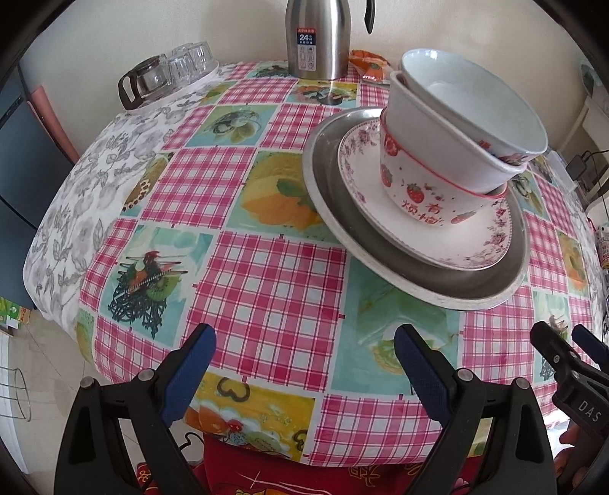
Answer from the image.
* **nearest pick (the floral plate seen at x=479, y=243, the grey metal plate seen at x=472, y=284):** The grey metal plate
* **nearest pick (the tray seen at x=186, y=89, the strawberry bowl seen at x=423, y=194):** The strawberry bowl
* **nearest pick (the white bowl seen at x=472, y=110, the surface at x=408, y=300):** The white bowl seen at x=472, y=110
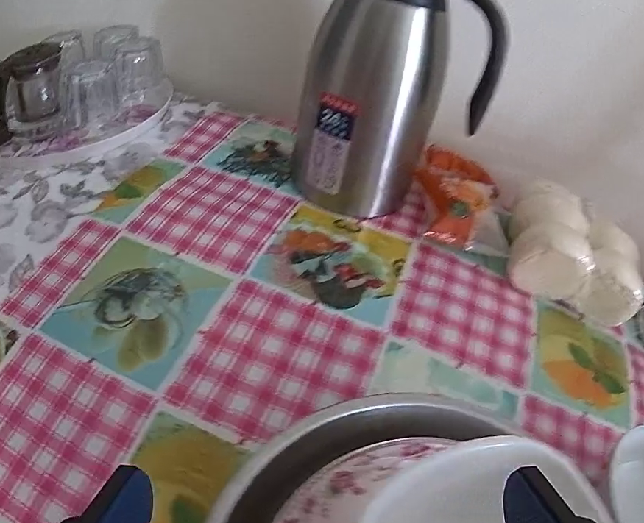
* **nearest pick (the steel thermos jug seen at x=379, y=83, the surface at x=199, y=40):** The steel thermos jug seen at x=379, y=83
* **nearest pick (the orange packet seen at x=453, y=193, the surface at x=48, y=298):** The surface at x=48, y=298
* **nearest pick (the surface at x=372, y=126, the metal basin seen at x=239, y=502):** The metal basin seen at x=239, y=502
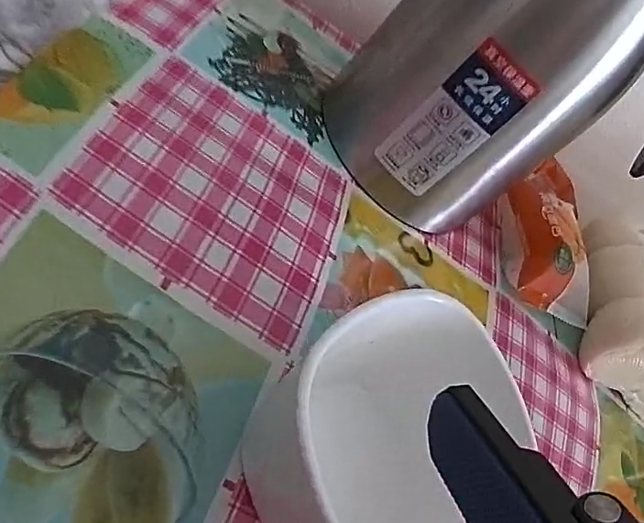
* **nearest pick (the square bowl seen at x=387, y=445, the surface at x=114, y=412):** The surface at x=114, y=412
* **nearest pick (the surface at x=198, y=180, the surface at x=15, y=417):** The surface at x=15, y=417
* **nearest pick (the surface at x=240, y=165, the surface at x=168, y=395):** The surface at x=168, y=395
